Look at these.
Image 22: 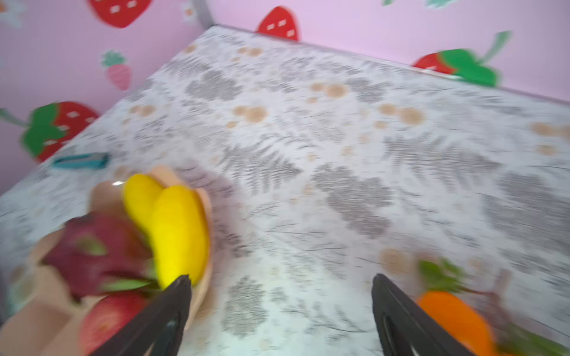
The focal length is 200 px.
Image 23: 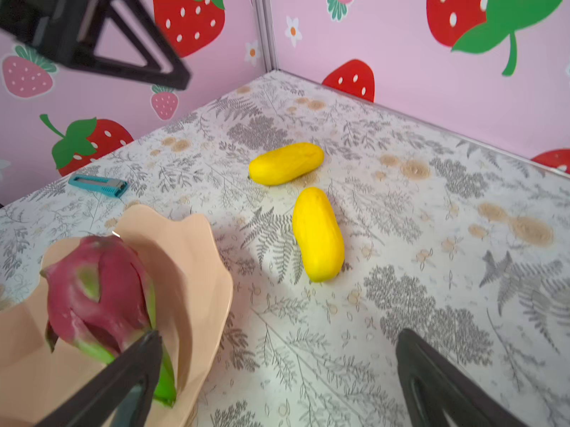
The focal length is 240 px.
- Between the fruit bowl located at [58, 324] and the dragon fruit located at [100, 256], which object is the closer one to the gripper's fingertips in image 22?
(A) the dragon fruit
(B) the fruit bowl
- (A) the dragon fruit
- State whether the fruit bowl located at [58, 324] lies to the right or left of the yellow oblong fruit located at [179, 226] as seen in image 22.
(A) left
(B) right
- (A) left
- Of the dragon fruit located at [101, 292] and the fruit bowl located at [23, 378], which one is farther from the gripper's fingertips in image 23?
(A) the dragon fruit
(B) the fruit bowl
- (B) the fruit bowl
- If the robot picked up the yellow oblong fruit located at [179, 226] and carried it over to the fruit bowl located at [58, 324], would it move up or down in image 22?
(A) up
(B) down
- (B) down
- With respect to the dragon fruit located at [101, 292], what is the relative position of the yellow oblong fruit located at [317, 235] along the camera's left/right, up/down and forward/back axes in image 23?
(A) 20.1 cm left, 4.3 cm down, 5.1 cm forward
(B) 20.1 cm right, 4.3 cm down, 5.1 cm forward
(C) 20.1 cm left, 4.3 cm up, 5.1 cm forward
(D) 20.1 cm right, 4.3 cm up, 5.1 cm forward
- (D) 20.1 cm right, 4.3 cm up, 5.1 cm forward
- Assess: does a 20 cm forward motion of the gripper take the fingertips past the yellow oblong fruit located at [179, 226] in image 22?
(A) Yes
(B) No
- (A) Yes
